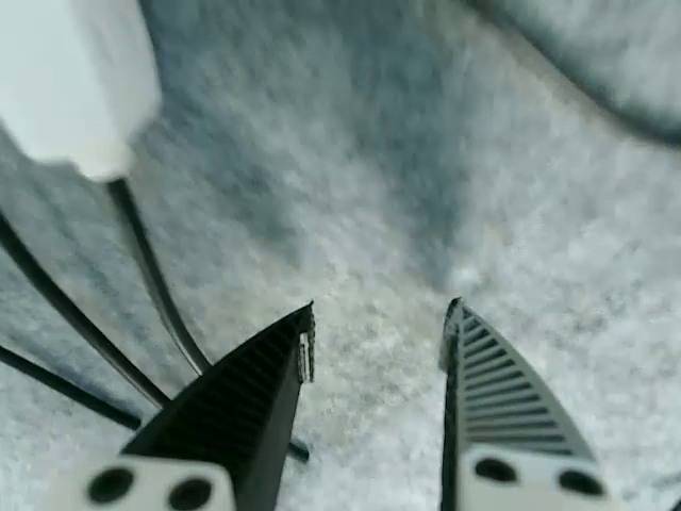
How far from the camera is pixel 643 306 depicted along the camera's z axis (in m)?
0.156

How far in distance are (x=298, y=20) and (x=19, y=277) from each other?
0.130 meters

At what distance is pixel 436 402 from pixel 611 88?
0.116 metres

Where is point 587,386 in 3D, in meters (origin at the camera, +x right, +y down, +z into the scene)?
(0.087, 0.047, 0.169)

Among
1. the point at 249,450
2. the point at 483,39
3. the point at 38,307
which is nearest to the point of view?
the point at 249,450

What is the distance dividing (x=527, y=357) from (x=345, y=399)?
0.066m

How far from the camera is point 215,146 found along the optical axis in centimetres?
13.5

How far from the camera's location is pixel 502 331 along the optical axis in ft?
0.527

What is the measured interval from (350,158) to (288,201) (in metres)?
0.022

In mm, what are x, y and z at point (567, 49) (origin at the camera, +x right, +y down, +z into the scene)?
(59, -53, 125)

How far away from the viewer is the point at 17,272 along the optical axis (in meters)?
0.167

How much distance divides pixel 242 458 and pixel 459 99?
103 millimetres

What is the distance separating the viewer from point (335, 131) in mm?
134

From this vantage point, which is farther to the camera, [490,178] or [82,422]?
[82,422]

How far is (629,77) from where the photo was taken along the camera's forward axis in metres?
0.128

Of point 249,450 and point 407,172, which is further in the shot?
point 407,172

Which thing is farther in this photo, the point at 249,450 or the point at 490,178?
the point at 490,178

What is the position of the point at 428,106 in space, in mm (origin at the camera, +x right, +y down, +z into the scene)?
(24, -40, 131)

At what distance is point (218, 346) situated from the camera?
0.166 metres

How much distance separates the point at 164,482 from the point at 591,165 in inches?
5.18

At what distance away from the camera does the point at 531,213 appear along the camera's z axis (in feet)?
0.470

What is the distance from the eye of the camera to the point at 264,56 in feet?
0.415

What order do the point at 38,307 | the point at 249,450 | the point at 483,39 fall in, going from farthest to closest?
the point at 38,307, the point at 483,39, the point at 249,450
